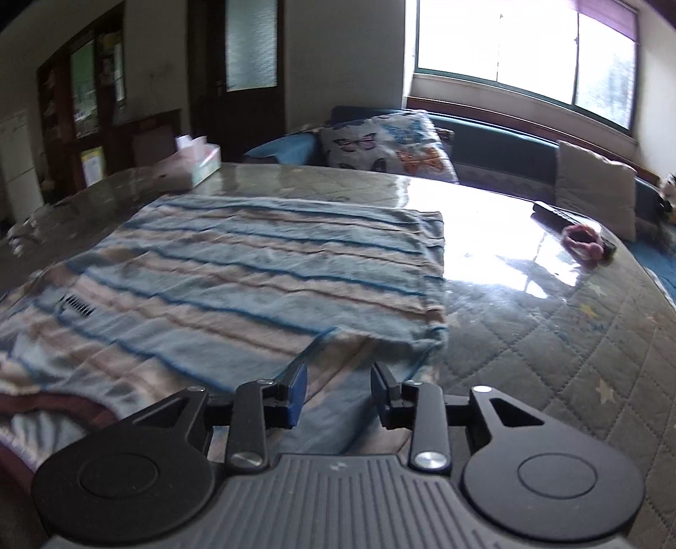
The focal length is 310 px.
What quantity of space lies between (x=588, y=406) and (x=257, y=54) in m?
2.769

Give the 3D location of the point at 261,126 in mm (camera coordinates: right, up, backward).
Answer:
(-579, 1263, -2102)

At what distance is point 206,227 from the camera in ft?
1.168

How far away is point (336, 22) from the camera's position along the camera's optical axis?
1421mm

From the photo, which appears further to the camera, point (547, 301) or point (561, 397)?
point (547, 301)

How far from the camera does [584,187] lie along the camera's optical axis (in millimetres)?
1311

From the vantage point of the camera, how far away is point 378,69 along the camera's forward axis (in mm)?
1567

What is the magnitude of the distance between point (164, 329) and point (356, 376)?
14.8 cm

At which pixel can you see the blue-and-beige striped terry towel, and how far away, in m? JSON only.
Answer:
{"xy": [262, 270], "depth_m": 0.280}

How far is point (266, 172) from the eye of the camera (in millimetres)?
550

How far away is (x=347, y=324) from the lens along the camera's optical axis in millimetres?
220

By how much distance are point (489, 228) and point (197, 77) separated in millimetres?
2610

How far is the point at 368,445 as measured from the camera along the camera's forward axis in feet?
0.482

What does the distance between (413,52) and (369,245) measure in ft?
8.207

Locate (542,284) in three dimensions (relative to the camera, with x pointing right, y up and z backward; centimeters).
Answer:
(21.2, 0.8, -27.6)

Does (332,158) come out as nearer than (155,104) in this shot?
Yes

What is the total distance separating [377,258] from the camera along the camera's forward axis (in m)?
0.294

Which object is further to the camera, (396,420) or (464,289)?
(464,289)
